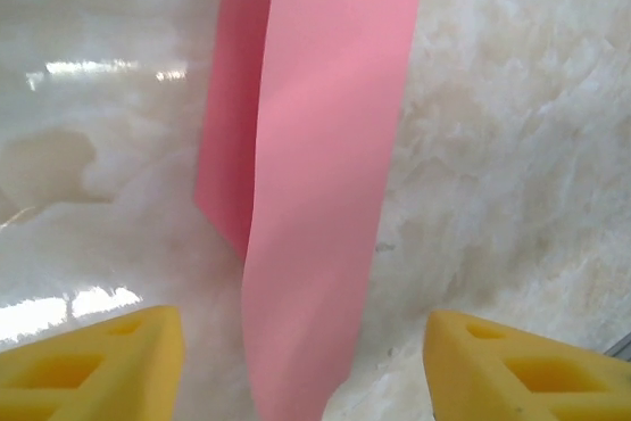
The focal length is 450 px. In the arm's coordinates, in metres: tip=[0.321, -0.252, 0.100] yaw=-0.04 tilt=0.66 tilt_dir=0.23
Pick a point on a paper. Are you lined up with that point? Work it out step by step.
Paper: pixel (301, 201)
Spot straight below the gripper: (160, 208)
Gap right in the picture ≈ 0.059 m
Gap up in the picture ≈ -0.010 m
Picture right, in the arm's axes = (cos(yaw), sin(yaw)) = (cos(-0.04), sin(-0.04)) = (0.999, -0.040)
Picture up, in the arm's axes = (-sin(yaw), cos(yaw)) = (0.040, 0.999)
Move = gap right · picture right + gap up · picture up = 0.059 · (0.999, -0.040) + (-0.010) · (0.040, 0.999) = (0.059, -0.012) m
Target = tip + move = (0.321, -0.252) + (0.059, -0.012) = (0.380, -0.264) m
Distance to move = √(0.059² + (-0.012)²) = 0.060 m
Lined up (within 0.02 m)? 0.060 ≥ 0.02, so no
